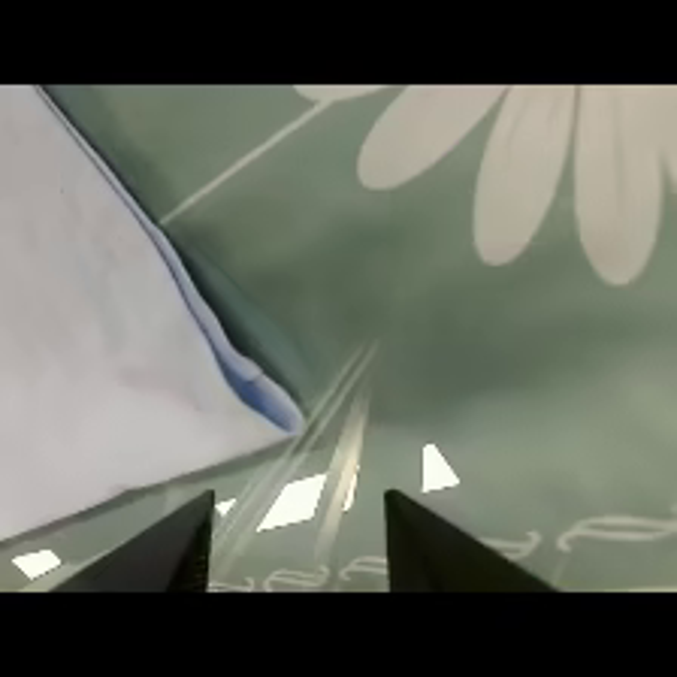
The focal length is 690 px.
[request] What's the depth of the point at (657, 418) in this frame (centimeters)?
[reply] 15.7
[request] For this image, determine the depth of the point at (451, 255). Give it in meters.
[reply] 0.155
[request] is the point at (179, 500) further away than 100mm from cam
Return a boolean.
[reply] true
